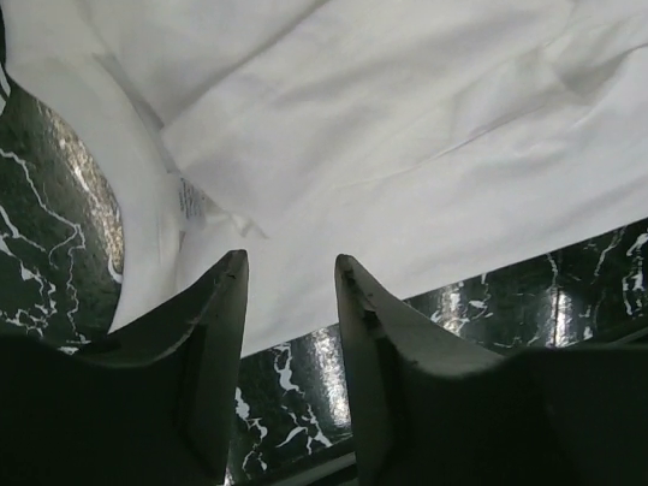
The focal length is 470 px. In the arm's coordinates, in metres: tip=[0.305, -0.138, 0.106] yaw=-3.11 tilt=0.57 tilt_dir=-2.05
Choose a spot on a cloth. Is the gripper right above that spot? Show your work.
Cloth: pixel (424, 94)
Spot straight below the gripper: (243, 183)
Error right in the picture ≈ 0.093 m
Error up in the picture ≈ 0.038 m
Picture right, in the arm's axes = (cos(yaw), sin(yaw)) = (cos(-3.11), sin(-3.11)) = (-1.000, -0.032)
Picture up, in the arm's axes = (-sin(yaw), cos(yaw)) = (0.032, -1.000)
Move = error right × picture right + error up × picture up = 0.093 × (-1.000, -0.032) + 0.038 × (0.032, -1.000) = (-0.092, -0.041) m
Target = tip + move = (0.305, -0.138) + (-0.092, -0.041) = (0.213, -0.179) m
Distance to move = √((-0.092)² + (-0.041)²) = 0.101 m
Lined up (within 0.02 m)? 0.101 ≥ 0.02, so no
